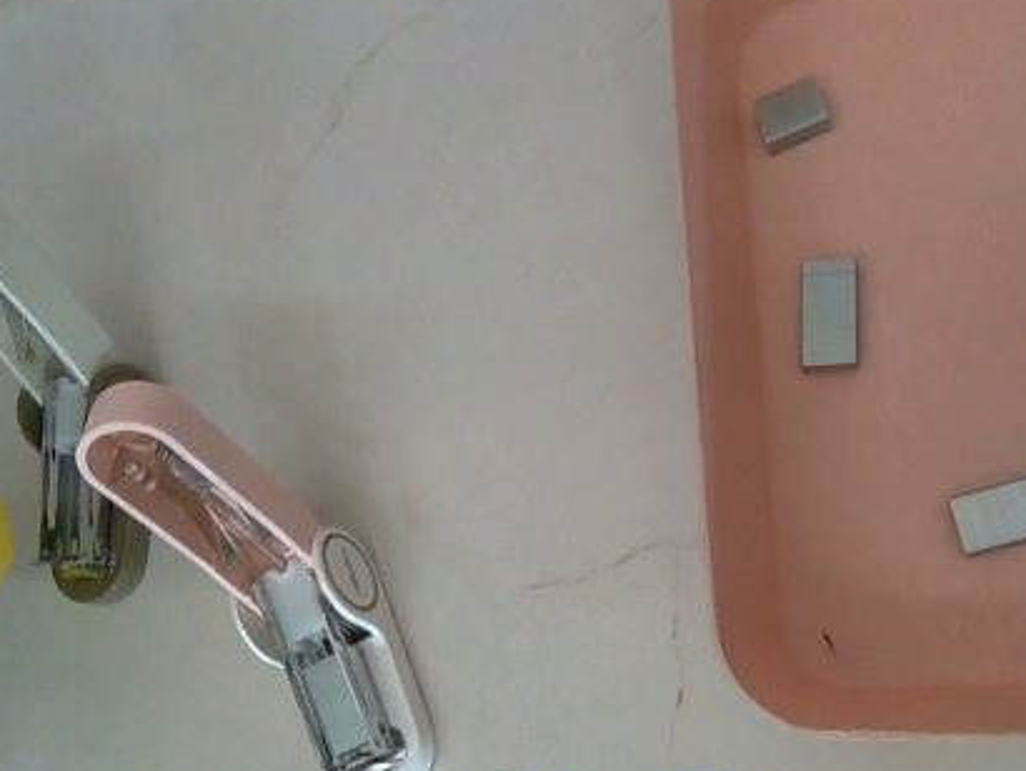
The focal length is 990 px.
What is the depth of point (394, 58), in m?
0.28
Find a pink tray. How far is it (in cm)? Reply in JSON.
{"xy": [992, 26], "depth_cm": 22.5}
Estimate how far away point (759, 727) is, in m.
0.22
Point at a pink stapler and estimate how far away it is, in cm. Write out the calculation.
Pixel: (311, 609)
Opposite edges: (121, 384), (430, 768)
Span in the image = √((430 − 121)² + (768 − 384)²) = 493 px
True span ≈ 11.1 cm
Distance from the camera = focal length × true span ÷ span in the image = 990 × 11.1 ÷ 493 = 22.3 cm
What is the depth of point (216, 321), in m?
0.28
